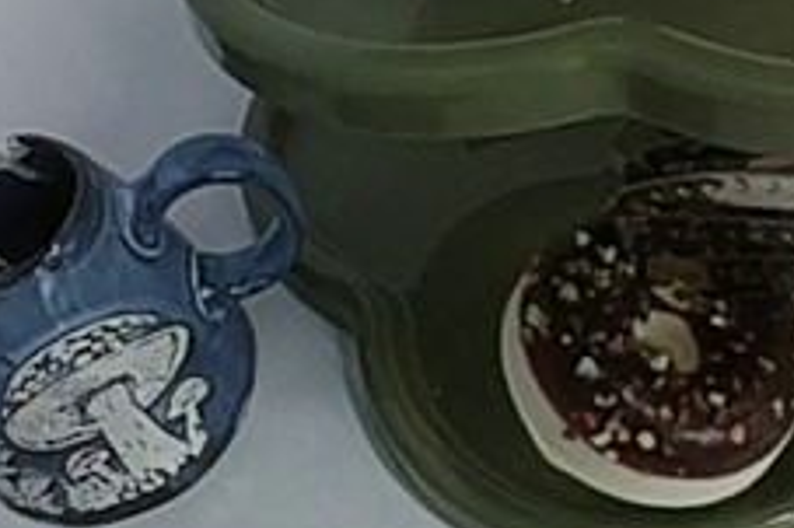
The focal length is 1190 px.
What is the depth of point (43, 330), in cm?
27.6
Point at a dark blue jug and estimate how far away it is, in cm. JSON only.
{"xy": [89, 340], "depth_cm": 28.3}
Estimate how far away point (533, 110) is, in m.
0.212
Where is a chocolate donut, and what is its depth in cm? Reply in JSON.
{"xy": [662, 365], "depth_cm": 25.3}
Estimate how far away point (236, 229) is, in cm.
38.3
